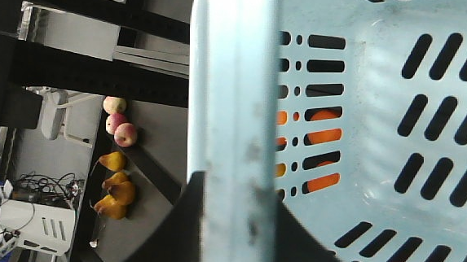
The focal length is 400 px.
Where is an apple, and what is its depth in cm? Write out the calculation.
Pixel: (125, 136)
Endpoints: (114, 135), (137, 135)
Size in the image = 137 - 114 = 23 px
Physical size ≈ 7.6 cm
Depth = focal length * physical size / size in the image = 400 * 7.6 / 23 = 132.2 cm
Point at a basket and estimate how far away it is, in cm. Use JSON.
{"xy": [387, 174], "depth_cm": 29.7}
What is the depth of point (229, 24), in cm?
7.2
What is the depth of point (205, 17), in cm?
22.1
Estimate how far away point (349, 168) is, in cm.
31.9
